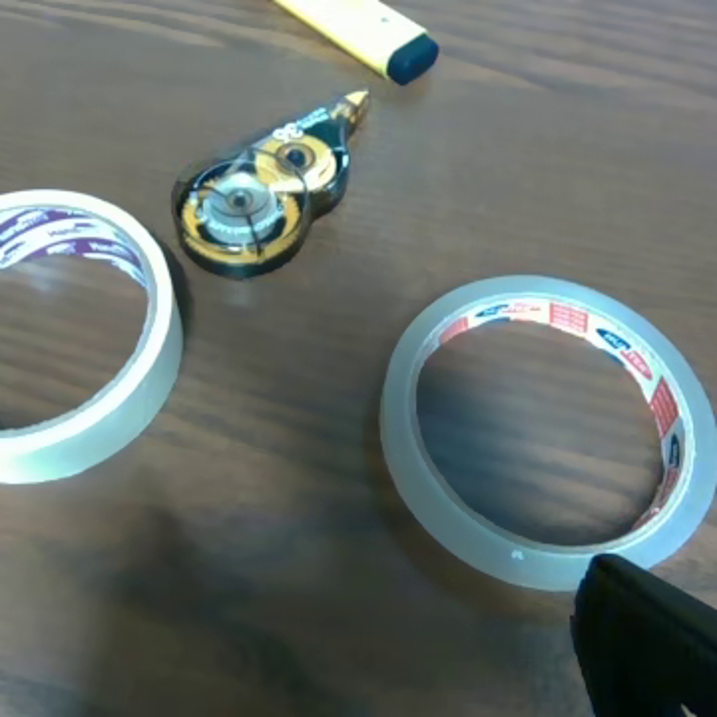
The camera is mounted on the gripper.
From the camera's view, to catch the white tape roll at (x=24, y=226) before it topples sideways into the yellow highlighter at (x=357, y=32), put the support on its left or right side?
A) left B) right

B)

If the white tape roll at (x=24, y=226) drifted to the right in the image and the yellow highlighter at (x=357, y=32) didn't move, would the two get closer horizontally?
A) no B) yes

B)

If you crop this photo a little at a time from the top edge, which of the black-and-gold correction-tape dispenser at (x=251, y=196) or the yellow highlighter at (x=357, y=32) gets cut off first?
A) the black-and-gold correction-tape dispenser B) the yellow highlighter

B)

